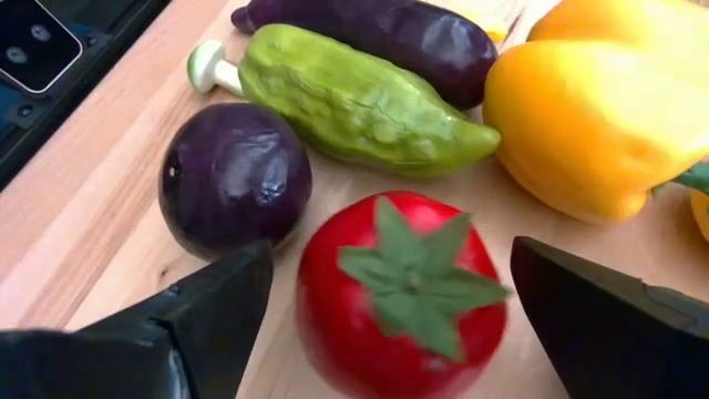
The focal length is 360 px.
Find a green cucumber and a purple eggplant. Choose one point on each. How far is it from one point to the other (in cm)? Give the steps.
Green cucumber: pixel (355, 105), depth: about 14.5 cm
Purple eggplant: pixel (377, 39), depth: about 17.3 cm
Offset across the image: about 4.1 cm
Depth offset = 17.3 - 14.5 = 2.8 cm
Total distance = sqrt(offset across the image^2 + depth offset^2) = sqrt(4.1^2 + 2.8^2) = 5.0 cm
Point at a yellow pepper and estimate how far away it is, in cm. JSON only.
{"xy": [593, 105], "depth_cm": 11.2}
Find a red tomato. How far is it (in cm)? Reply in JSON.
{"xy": [404, 293], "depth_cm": 9.0}
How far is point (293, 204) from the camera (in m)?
0.14
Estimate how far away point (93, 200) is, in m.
0.19
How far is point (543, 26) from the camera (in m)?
0.14
